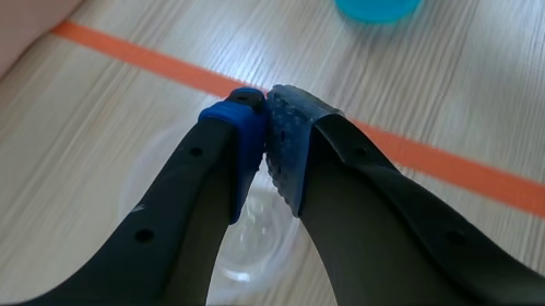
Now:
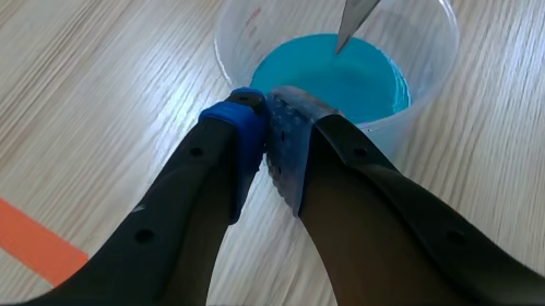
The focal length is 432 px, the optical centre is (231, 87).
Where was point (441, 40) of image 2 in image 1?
out of view
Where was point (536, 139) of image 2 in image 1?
out of view
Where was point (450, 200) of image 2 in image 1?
[464, 24]
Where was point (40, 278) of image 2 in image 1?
[200, 91]
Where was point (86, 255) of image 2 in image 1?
[228, 77]
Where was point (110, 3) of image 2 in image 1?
out of view
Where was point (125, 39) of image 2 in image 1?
out of view
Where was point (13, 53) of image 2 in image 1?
out of view
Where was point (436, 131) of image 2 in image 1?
out of view
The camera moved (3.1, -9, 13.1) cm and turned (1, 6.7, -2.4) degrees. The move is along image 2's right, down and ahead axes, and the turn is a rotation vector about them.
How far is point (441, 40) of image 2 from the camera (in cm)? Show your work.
Same point in image 1: out of view, so can't triangulate
Depth by eye ≈ 16.6 cm
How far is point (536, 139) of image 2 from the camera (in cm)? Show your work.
Same point in image 1: out of view, so can't triangulate
Depth by eye ≈ 21.9 cm
